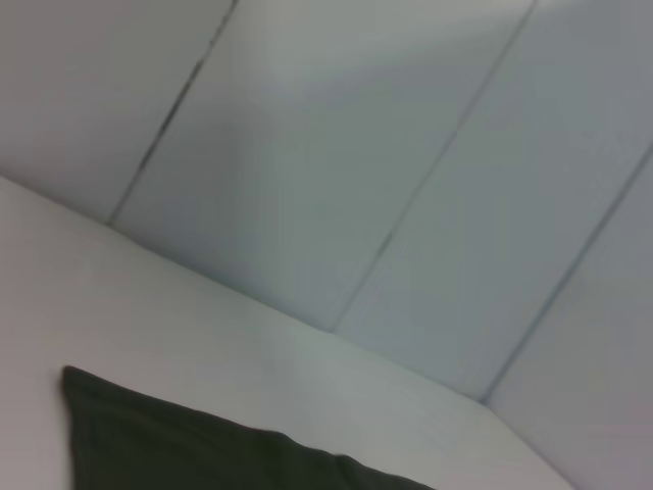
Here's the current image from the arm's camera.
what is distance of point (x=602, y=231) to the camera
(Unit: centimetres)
Estimated at 116.5 cm.
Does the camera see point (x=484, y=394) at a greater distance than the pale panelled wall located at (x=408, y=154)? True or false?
True.
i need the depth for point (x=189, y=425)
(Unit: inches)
About 18.9 in.
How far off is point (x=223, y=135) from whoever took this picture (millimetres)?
The depth is 873 mm.
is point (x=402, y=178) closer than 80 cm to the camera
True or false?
False.
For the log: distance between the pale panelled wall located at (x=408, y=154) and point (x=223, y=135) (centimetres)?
Roughly 29.4 cm in a straight line.
